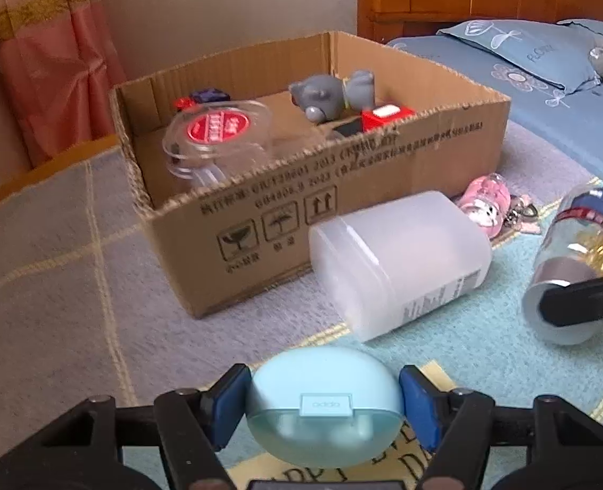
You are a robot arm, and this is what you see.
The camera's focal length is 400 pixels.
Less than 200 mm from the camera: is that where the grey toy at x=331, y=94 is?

nope

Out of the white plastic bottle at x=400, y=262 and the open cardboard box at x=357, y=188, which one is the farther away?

the open cardboard box

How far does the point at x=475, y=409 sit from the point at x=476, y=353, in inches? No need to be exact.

5 in

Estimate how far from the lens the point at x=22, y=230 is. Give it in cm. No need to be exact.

29 cm

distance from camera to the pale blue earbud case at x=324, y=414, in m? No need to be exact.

0.12 m

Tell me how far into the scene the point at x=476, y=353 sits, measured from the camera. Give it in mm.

189 mm

